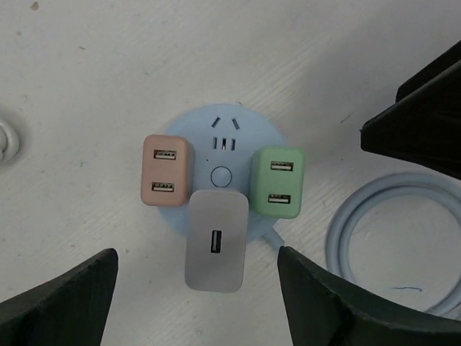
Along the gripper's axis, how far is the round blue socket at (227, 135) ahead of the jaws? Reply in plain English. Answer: The forward offset of the round blue socket at (227, 135) from the gripper's fingertips along the tool axis is 12.0 cm.
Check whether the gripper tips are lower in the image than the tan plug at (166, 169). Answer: Yep.
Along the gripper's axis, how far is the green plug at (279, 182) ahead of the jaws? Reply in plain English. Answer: The forward offset of the green plug at (279, 182) from the gripper's fingertips along the tool axis is 4.2 cm.
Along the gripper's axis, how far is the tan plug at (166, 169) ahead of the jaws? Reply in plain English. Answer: The forward offset of the tan plug at (166, 169) from the gripper's fingertips along the tool axis is 4.8 cm.
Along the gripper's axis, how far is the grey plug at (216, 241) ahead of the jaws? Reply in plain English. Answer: The forward offset of the grey plug at (216, 241) from the gripper's fingertips along the tool axis is 1.4 cm.
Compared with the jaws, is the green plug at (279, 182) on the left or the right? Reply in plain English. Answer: Relative to the gripper, the green plug at (279, 182) is on the right.
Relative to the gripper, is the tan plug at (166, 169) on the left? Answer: yep
